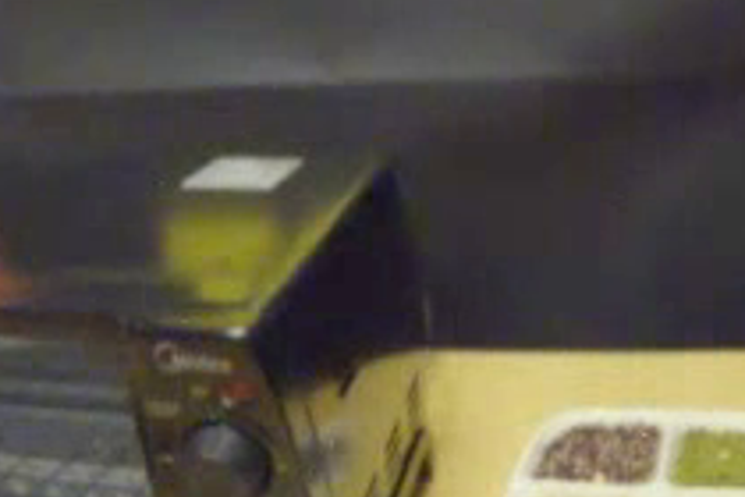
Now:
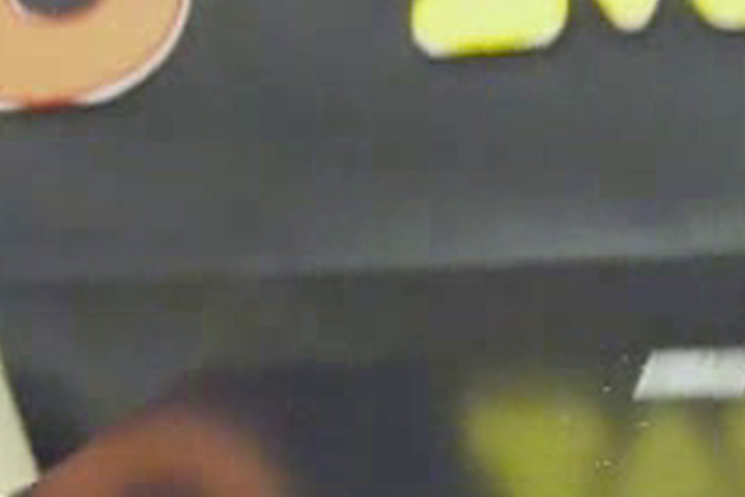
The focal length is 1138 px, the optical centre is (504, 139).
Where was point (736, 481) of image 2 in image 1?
[205, 245]
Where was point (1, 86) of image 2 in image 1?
out of view
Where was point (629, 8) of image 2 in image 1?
out of view
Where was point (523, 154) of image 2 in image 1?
out of view
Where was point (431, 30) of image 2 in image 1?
out of view
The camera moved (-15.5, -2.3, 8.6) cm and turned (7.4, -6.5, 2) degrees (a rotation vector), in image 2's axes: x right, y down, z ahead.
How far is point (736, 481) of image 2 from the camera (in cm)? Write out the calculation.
Match in image 1: (205, 245)
Lens distortion: too large to triangulate
Depth by eye ≈ 38.9 cm
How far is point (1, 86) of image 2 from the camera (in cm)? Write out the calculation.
Match in image 1: out of view, so can't triangulate
Depth by eye ≈ 91.3 cm
